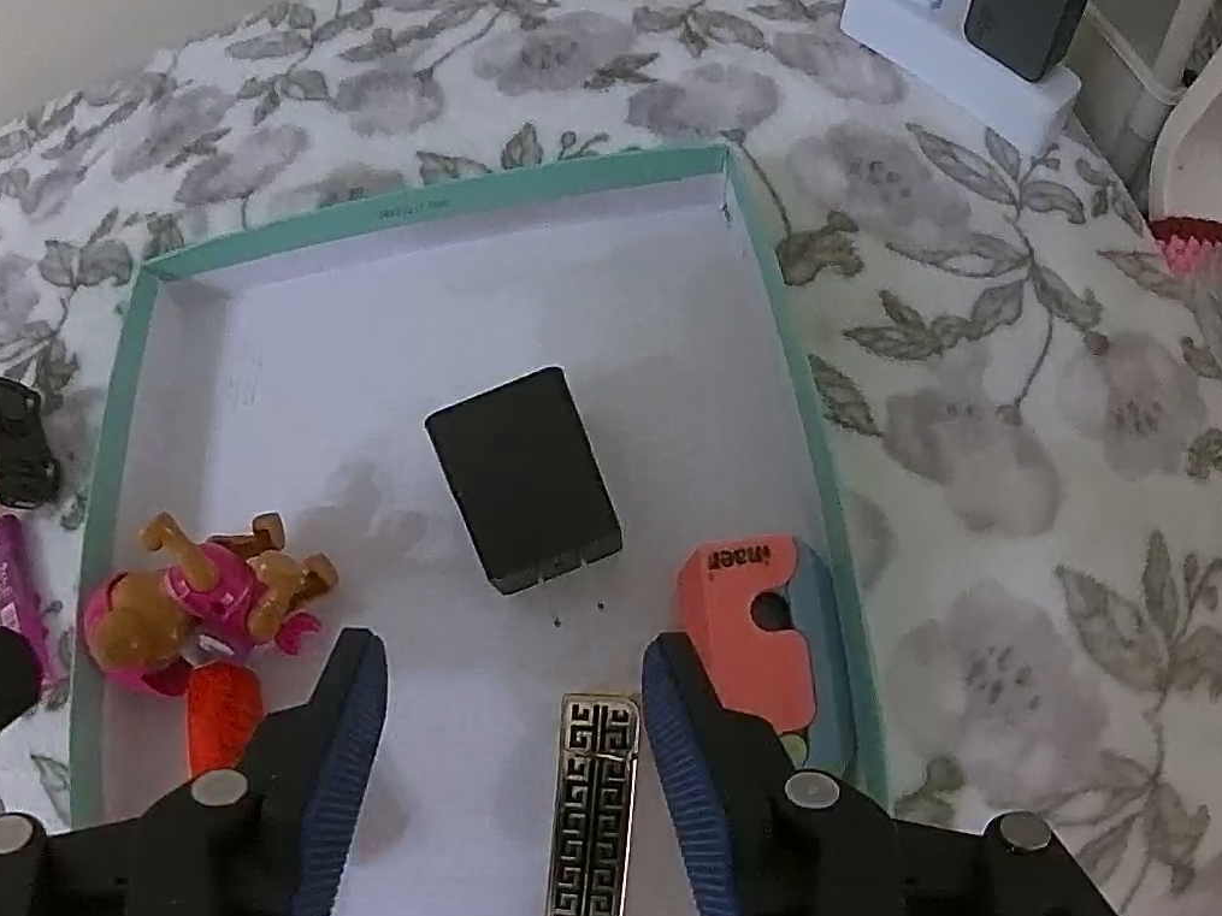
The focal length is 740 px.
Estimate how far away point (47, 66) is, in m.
0.413
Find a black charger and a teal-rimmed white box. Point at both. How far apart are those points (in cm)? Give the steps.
Black charger: pixel (523, 477), depth ≈ 20.1 cm
Teal-rimmed white box: pixel (795, 379), depth ≈ 20.5 cm
Gap in the image plane ≈ 8.5 cm
Depth gap = 20.5 − 20.1 = 0.4 cm
Straight-line distance = √(gap in the image plane² + depth gap²) = √(8.5² + 0.4²) = 8.5 cm
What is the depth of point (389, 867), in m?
0.190
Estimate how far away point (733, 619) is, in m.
0.182
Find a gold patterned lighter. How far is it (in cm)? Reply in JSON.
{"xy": [590, 833], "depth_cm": 17.1}
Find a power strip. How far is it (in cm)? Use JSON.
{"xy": [952, 9], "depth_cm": 25.3}
